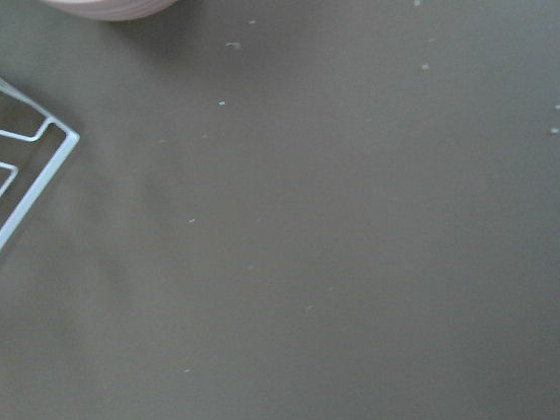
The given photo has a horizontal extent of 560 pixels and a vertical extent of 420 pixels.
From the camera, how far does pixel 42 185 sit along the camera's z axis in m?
0.441

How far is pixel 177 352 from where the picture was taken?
41.1cm

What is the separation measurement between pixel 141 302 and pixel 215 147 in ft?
0.500

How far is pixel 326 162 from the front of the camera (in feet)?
1.348

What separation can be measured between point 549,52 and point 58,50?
44.0cm

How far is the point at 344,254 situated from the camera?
40.2cm

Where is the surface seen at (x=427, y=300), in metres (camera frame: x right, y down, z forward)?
(0.123, 0.076, 0.390)

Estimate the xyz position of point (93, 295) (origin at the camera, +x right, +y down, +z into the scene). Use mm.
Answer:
(-167, 77, 425)

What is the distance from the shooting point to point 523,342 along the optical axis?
14.85 inches

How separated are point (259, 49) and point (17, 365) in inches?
14.13

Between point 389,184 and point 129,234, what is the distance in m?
0.234

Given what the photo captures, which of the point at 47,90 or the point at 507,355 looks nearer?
the point at 507,355

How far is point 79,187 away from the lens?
437mm

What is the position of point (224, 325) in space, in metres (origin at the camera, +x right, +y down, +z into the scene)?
(-0.048, 0.100, 0.408)

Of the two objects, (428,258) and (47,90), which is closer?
(428,258)

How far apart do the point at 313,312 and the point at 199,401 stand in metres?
0.125

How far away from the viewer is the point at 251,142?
42.1 centimetres

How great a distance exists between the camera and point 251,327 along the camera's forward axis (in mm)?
405

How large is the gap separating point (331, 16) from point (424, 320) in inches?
10.87

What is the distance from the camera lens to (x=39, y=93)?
1.477 ft
